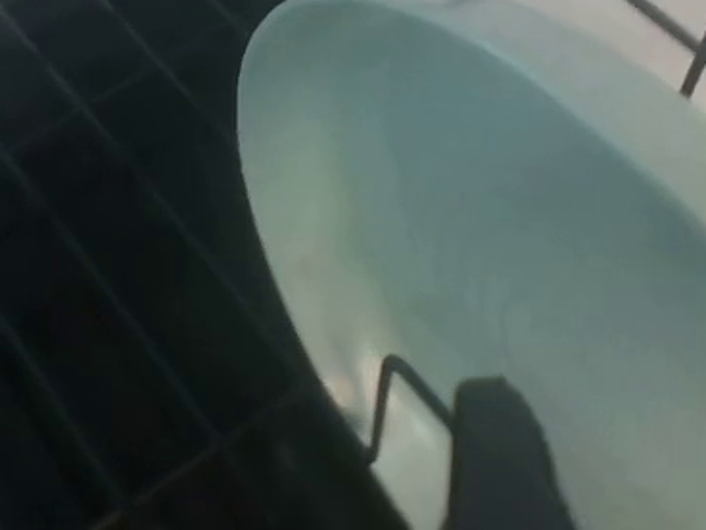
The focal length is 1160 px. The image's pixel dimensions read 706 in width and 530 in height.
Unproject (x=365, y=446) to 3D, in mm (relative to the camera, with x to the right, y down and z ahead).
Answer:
(3, 47, 305)

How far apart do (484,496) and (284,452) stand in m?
0.230

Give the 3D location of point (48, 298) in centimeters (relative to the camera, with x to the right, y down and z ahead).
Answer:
(-9.0, 1.0, 34.1)

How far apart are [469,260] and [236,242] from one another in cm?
11.8

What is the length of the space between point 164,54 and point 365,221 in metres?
0.144

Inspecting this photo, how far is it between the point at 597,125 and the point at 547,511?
2.81 inches

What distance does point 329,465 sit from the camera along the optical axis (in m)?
0.314

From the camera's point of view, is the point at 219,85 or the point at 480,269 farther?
the point at 219,85

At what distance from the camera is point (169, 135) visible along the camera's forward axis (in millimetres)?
364

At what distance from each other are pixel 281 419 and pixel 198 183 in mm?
82

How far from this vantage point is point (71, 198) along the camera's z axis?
1.170ft

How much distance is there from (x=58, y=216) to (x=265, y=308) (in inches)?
2.93

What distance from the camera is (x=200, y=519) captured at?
308 mm

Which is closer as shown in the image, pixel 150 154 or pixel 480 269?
pixel 480 269

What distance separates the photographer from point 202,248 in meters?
0.342

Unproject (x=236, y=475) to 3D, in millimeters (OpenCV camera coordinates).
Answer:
(-31, 57, 313)

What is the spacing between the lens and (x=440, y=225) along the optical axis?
0.787ft

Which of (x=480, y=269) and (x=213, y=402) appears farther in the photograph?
(x=213, y=402)

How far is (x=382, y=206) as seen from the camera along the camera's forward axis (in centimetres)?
25.3

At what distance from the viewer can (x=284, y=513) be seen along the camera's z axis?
30.8 centimetres

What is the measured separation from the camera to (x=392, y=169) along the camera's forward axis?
0.782ft
